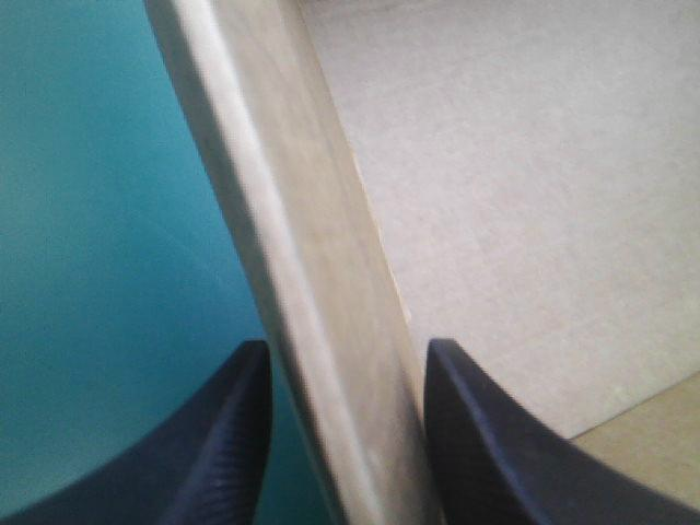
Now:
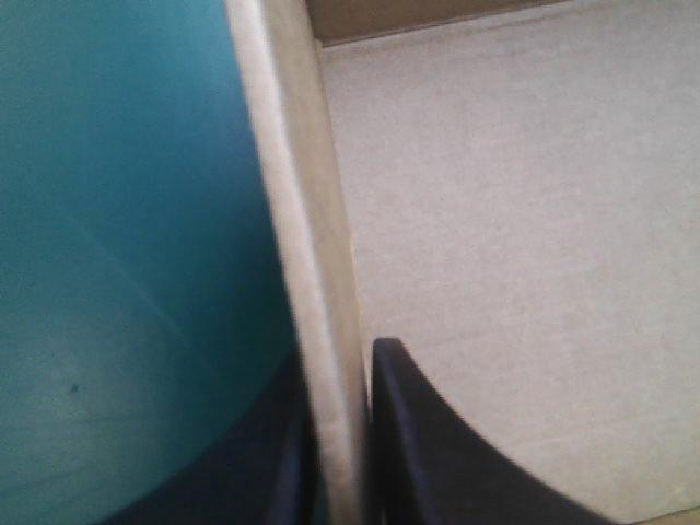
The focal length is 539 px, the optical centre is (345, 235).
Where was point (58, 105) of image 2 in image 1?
[195, 201]
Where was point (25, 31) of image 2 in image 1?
[181, 170]
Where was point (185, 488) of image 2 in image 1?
on the gripper
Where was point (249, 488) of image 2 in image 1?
on the gripper
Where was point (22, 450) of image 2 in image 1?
[176, 373]
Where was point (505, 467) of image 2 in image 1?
on the gripper
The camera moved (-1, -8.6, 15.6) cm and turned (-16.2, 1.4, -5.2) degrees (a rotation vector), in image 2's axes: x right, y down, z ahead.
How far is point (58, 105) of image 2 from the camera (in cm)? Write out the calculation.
In image 1: (195, 201)
Lens distortion: small
With the camera's turn undone = (195, 201) rotated by (16.2, -1.4, 5.2) degrees = (182, 25)
Shift in x = 182 − 58 = 124 px
Pixels from centre = 182 − 345 = -163 px
Depth = (focal length × move right − pixels from centre × move ahead) ÷ shift = (539 × (-1) − (-163) × 15.6) ÷ 124 = (-539 − (-2542.8)) ÷ 124 = 2003.8 ÷ 124 = 16.2 cm
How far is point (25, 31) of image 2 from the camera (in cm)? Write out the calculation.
In image 1: (181, 170)
Lens distortion: small
With the camera's turn undone = (181, 170) rotated by (16.2, -1.4, 5.2) degrees = (167, -13)
Shift in x = 167 − 25 = 142 px
Pixels from centre = 167 − 345 = -178 px
Depth = (focal length × move right − pixels from centre × move ahead) ÷ shift = (539 × (-1) − (-178) × 15.6) ÷ 142 = (-539 − (-2776.8)) ÷ 142 = 2237.8 ÷ 142 = 15.8 cm
